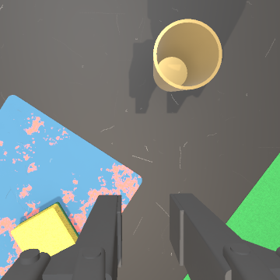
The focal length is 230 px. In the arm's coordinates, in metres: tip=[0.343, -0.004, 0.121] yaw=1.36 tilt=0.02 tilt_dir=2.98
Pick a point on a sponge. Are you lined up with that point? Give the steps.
Sponge: pixel (46, 231)
Where the gripper would land: (132, 160)
Offset right in the picture ≈ -0.106 m
Offset up in the picture ≈ -0.080 m
Picture right, in the arm's axes = (cos(yaw), sin(yaw)) = (cos(1.36), sin(1.36)) = (0.209, 0.978)
Picture up, in the arm's axes = (-sin(yaw), cos(yaw)) = (-0.978, 0.209)
Move = offset right × picture right + offset up × picture up = -0.106 × (0.209, 0.978) + (-0.080) × (-0.978, 0.209) = (0.056, -0.120) m
Goal = tip + move = (0.343, -0.004) + (0.056, -0.120) = (0.399, -0.124) m
Distance to move = √(0.056² + (-0.120)²) = 0.132 m
Lined up (within 0.02 m)? 0.132 ≥ 0.02, so no
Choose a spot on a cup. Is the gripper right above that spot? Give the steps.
Cup: pixel (186, 56)
Where the gripper would land: (132, 160)
Offset right in the picture ≈ 0.065 m
Offset up in the picture ≈ 0.127 m
Picture right, in the arm's axes = (cos(yaw), sin(yaw)) = (cos(1.36), sin(1.36)) = (0.209, 0.978)
Picture up, in the arm's axes = (-sin(yaw), cos(yaw)) = (-0.978, 0.209)
Move = offset right × picture right + offset up × picture up = 0.065 × (0.209, 0.978) + 0.127 × (-0.978, 0.209) = (-0.111, 0.090) m
Goal = tip + move = (0.343, -0.004) + (-0.111, 0.090) = (0.232, 0.086) m
Distance to move = √((-0.111)² + 0.090²) = 0.143 m
Lined up (within 0.02 m)? 0.143 ≥ 0.02, so no
